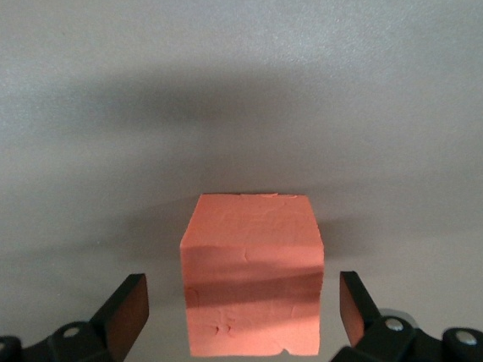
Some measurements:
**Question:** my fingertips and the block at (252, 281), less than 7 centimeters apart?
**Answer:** Yes

